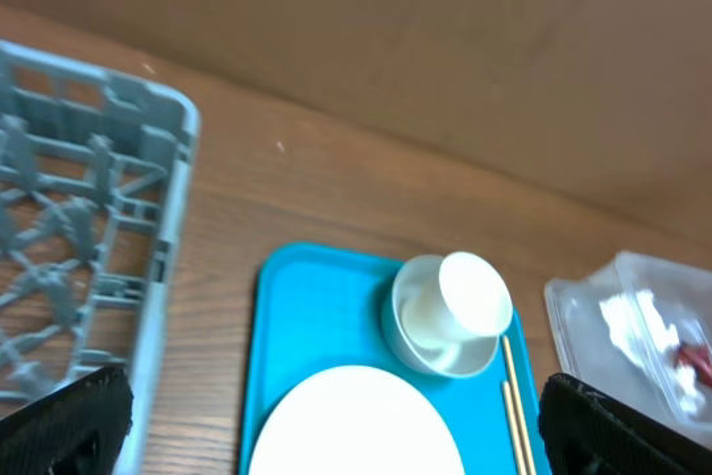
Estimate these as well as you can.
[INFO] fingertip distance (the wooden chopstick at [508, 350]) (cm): 43
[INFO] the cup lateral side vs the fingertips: right
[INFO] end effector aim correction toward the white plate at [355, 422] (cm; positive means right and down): +2, +23
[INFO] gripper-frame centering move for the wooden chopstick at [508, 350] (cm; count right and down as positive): +19, +25
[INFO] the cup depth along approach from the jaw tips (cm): 23
